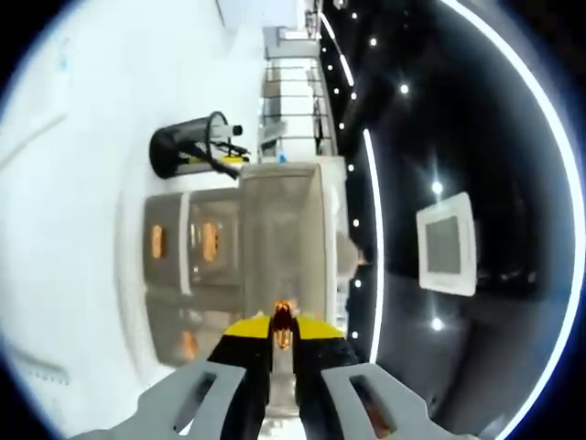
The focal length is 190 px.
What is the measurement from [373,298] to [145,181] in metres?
4.653

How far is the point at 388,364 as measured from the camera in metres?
2.819

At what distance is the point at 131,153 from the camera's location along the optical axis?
16.1 cm

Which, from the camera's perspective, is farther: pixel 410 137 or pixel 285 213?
pixel 410 137

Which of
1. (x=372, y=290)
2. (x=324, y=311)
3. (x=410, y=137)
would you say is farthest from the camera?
(x=372, y=290)

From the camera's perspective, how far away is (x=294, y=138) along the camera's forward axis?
16.381 feet

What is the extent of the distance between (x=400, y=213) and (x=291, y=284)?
10.517ft

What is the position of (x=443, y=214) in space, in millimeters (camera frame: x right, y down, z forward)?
(1562, -122, 1482)

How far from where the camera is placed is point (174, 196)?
0.190 meters

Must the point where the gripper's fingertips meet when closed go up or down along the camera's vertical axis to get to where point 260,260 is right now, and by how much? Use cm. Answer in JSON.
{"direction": "up", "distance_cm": 2.5}

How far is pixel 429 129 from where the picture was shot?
5.904 feet

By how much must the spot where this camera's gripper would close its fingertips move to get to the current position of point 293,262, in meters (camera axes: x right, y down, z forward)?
(-0.006, -0.023, 0.046)

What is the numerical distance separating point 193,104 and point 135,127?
181mm

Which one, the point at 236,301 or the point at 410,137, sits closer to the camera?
the point at 236,301

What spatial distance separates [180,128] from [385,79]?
3923 mm

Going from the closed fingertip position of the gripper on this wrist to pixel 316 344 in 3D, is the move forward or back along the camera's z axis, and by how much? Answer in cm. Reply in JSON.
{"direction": "back", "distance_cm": 5.1}

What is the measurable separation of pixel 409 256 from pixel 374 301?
1.748 m

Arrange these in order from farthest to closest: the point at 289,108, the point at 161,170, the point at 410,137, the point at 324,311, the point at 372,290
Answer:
1. the point at 289,108
2. the point at 372,290
3. the point at 410,137
4. the point at 161,170
5. the point at 324,311

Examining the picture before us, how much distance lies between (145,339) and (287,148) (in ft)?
17.701

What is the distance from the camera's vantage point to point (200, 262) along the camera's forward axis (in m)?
0.178

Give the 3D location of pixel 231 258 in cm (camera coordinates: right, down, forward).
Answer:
(-5.4, 2.9, 17.7)

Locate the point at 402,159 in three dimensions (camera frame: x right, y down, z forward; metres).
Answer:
(1.828, -1.070, 2.575)

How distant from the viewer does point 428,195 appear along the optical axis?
2061 mm

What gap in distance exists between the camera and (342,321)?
15.318ft

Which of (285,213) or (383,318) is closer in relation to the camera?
(285,213)

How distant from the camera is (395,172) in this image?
282.1cm

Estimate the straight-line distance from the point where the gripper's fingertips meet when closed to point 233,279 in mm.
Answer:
79
